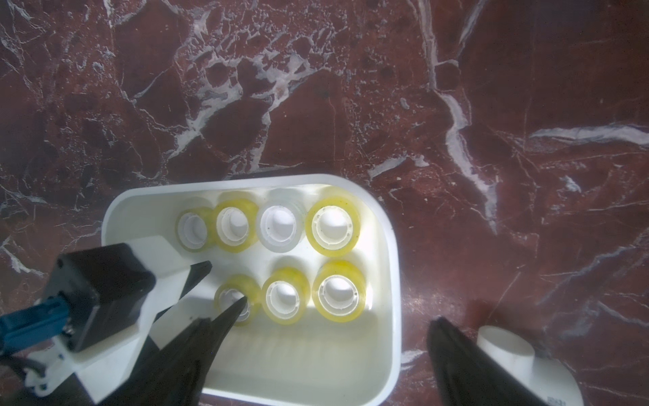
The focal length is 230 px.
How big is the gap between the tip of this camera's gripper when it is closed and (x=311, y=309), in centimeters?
14.5

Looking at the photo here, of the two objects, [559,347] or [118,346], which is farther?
[559,347]

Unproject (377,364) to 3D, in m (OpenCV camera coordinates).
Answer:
(0.048, 0.124, 0.184)

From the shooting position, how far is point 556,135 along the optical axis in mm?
168

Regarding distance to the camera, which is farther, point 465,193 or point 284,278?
point 284,278

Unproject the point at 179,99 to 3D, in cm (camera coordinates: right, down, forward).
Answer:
(-14.4, -9.7, 23.7)

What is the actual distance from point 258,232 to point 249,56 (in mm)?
154

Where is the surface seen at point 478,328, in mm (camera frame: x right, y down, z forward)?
(139, 104, 198)

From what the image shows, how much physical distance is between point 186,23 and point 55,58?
0.186m

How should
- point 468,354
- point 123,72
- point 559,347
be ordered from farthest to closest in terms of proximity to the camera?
1. point 123,72
2. point 559,347
3. point 468,354

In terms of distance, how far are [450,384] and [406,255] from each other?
0.419 feet

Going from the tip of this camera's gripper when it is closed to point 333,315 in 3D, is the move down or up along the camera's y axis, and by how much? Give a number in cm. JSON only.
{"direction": "down", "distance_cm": 4.7}

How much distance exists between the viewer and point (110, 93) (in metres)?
0.256

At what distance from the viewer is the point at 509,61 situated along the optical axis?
16.9cm

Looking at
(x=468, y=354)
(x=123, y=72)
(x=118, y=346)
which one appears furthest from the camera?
(x=123, y=72)

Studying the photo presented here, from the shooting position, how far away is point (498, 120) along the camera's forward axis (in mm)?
175

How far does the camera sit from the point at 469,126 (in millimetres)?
180

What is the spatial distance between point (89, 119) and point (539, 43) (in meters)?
0.441

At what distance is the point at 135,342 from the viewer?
115mm

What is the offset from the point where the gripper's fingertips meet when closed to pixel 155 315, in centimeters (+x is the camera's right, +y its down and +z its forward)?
(-8.6, 0.6, 2.5)

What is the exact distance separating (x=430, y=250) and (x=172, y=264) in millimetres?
192

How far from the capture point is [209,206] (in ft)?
0.778

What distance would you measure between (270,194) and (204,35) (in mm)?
158

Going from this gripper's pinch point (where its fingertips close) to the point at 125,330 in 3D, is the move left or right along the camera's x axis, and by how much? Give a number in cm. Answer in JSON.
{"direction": "left", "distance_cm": 9.3}

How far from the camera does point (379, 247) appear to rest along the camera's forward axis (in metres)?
0.205

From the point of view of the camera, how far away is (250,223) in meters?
0.213

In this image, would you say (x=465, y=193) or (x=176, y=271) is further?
(x=465, y=193)
